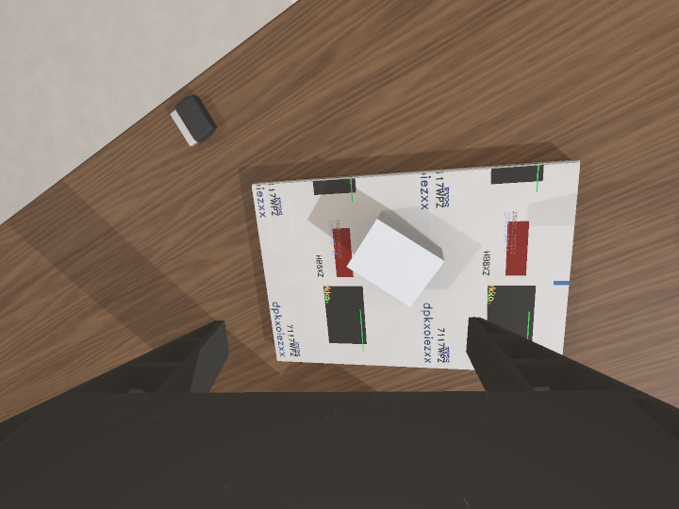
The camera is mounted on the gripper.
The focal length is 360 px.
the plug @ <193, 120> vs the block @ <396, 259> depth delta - 0.04 m.
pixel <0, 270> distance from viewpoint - 0.38 m.
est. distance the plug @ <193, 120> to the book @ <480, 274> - 0.25 m.
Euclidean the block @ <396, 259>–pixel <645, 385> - 0.22 m.
